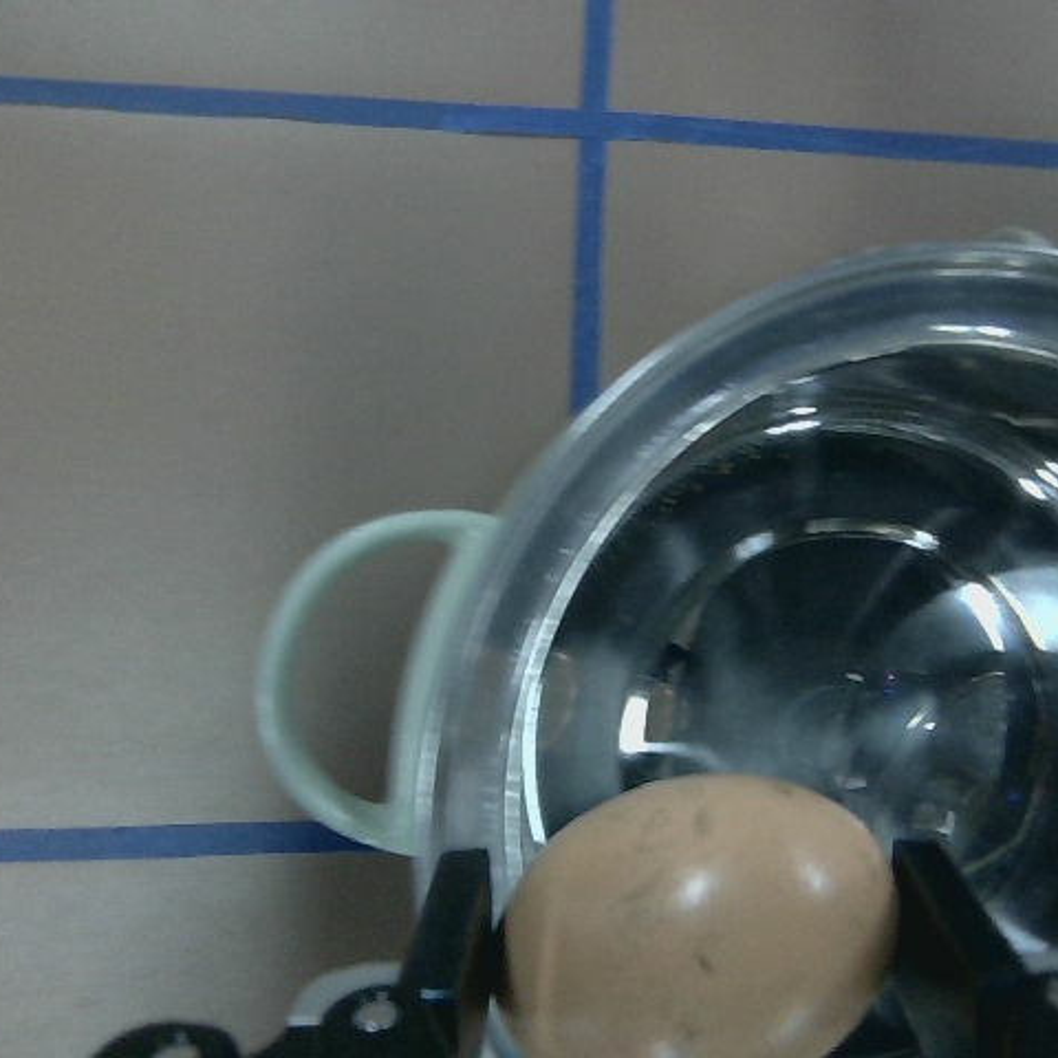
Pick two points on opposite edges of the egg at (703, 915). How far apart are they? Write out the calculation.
Actual size ≈ 5.4 cm
Opposite edges: (505, 915), (895, 915)
Size in pixels = 895 - 505 = 390 px
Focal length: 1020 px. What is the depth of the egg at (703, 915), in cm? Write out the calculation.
Depth = focal length × actual size / size in pixels = 1020 × 5.4 / 390 = 14.1 cm
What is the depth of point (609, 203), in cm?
35.2
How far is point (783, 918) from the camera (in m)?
0.133
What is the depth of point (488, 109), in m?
0.349
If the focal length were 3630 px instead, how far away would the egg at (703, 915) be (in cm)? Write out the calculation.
Depth = focal length × actual size / size in pixels = 3630 × 5.4 / 390 = 50.3 cm
